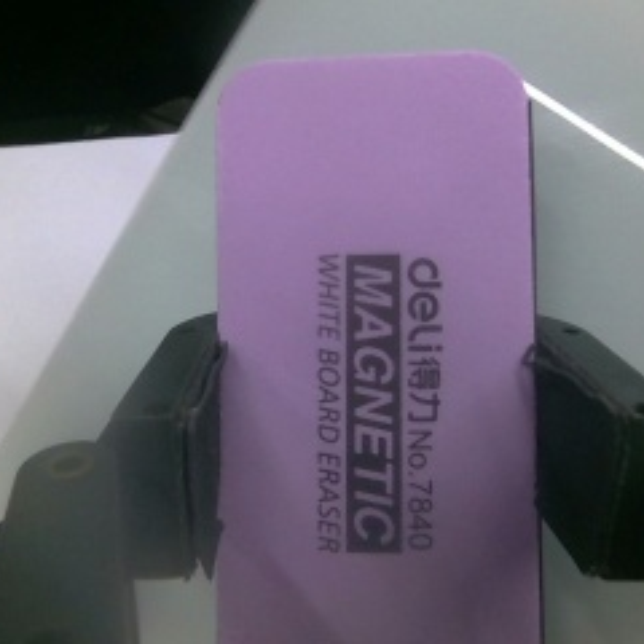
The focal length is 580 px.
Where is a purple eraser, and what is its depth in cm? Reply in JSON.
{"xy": [379, 554], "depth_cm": 9.0}
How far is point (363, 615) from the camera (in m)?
0.09
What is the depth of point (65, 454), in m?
0.07
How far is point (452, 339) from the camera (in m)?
0.09
